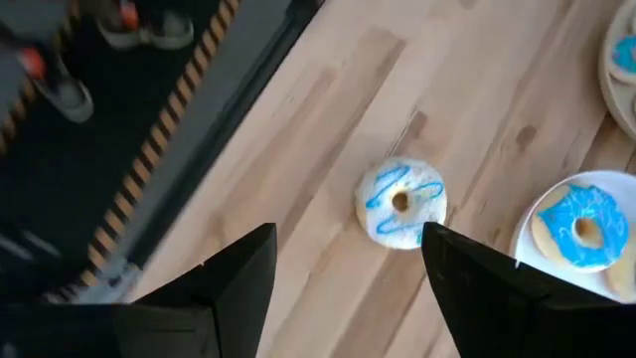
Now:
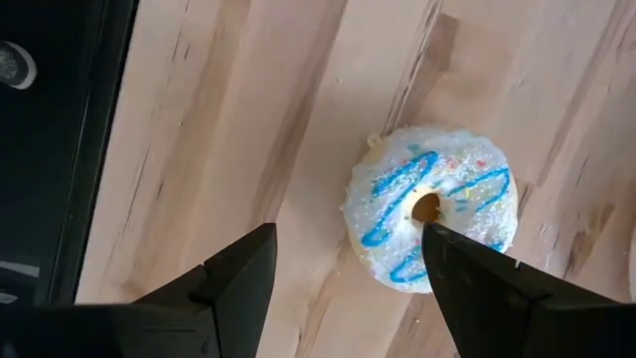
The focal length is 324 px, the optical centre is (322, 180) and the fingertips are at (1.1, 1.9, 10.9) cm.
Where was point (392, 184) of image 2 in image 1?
[386, 177]
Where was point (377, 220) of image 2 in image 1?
[375, 194]
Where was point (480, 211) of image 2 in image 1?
[427, 202]
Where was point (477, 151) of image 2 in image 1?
[429, 170]
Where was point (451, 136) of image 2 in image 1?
[417, 162]
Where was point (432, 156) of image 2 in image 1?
[407, 168]
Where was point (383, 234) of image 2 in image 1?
[377, 202]
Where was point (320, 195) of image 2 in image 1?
[343, 184]
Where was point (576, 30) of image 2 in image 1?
[482, 134]
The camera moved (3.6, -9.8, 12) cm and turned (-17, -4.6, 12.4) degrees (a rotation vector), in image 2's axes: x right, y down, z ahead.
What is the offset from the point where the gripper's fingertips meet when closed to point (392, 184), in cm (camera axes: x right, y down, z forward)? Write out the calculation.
Same point in image 1: (386, 177)
Lens distortion: small
Without the rotation = (386, 177) rotated by (17, 4.6, -12.4) degrees = (405, 59)
Parallax in y = 59 − 184 = -125 px
Pixels from centre = 59 − 180 = -121 px
Depth = (focal length × move down − pixels from centre × move ahead) / parallax = (324 × (-9.8) − (-121) × 12) / (-125) = (-3175.2 − (-1452)) / (-125) = -1723.2 / (-125) = 13.8 cm
Right of the camera = (x − centre x) × depth / focal length = (392 − 322) × 13.8 / 324 = 3.0 cm
Down from the camera = (y − centre y) × depth / focal length = (184 − 180) × 13.8 / 324 = 0.2 cm
From the fingertips = (right, down, depth) − fingertips = (3.0, 0.2, 13.8) − (1.1, 1.9, 10.9) = (1.9, -1.7, 2.9) cm
Would closing now pinch that exact spot? no
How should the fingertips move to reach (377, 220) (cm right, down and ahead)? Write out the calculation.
Same point in image 1: (375, 194)
Lens distortion: small
Without the rotation = (375, 194) rotated by (17, 4.6, -12.4) degrees = (396, 81)
Parallax in y = 81 − 220 = -139 px
Pixels from centre = 81 − 180 = -99 px
Depth = (focal length × move down − pixels from centre × move ahead) / parallax = (324 × (-9.8) − (-99) × 12) / (-139) = (-3175.2 − (-1188)) / (-139) = -1987.2 / (-139) = 14.3 cm
Right of the camera = (x − centre x) × depth / focal length = (377 − 322) × 14.3 / 324 = 2.4 cm
Down from the camera = (y − centre y) × depth / focal length = (220 − 180) × 14.3 / 324 = 1.8 cm
From the fingertips = (right, down, depth) − fingertips = (2.4, 1.8, 14.3) − (1.1, 1.9, 10.9) = (1.3, -0.1, 3.4) cm
Would closing now pinch that exact spot? no
